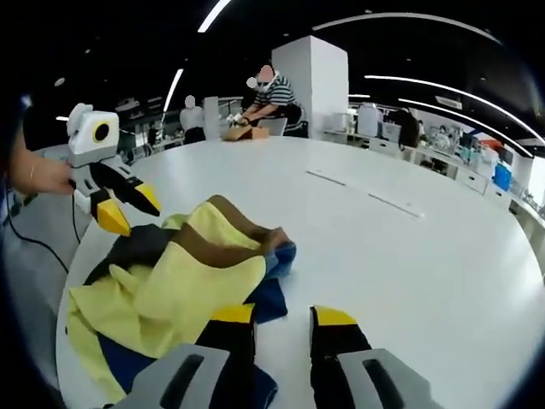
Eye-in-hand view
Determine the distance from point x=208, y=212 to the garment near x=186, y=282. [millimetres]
Somewhere around 62 millimetres.

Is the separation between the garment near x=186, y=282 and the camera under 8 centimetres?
No.

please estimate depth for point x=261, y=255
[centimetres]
Roughly 13.1 centimetres from the viewpoint.

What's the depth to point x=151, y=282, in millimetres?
93 millimetres or so.

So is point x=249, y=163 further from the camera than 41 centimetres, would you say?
Yes.

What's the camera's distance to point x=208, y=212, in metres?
Approximately 0.146 metres.

